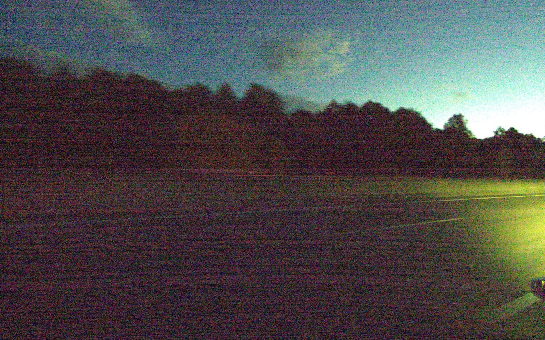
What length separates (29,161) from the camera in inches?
1837

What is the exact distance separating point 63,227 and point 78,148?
46408 millimetres

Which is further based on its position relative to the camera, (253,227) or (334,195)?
(334,195)

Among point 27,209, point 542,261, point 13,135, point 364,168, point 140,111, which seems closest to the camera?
point 542,261

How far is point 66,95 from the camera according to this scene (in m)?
51.3

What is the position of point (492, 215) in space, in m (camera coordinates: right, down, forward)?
(8.12, 1.54, 10.40)

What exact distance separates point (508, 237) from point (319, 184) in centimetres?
702

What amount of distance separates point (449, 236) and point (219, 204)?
707 cm

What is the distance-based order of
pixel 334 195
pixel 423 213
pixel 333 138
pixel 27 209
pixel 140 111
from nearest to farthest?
pixel 27 209, pixel 423 213, pixel 334 195, pixel 140 111, pixel 333 138

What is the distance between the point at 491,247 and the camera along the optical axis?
228 inches

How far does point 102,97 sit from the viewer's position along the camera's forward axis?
1844 inches

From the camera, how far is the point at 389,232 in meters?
6.97

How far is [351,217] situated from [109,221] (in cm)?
702

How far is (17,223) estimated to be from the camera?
6728 mm

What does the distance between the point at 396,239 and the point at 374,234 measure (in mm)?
498

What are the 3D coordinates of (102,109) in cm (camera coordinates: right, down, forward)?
(-2783, -976, 4512)

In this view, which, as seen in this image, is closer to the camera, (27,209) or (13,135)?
(27,209)

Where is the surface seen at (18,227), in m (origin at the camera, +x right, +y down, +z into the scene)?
(-5.92, 1.23, 6.47)

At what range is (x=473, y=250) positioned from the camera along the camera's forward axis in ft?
18.5

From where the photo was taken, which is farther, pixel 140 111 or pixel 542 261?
pixel 140 111

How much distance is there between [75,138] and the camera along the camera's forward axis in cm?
4335

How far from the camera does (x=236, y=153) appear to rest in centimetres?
3453

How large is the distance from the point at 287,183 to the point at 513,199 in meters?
15.2
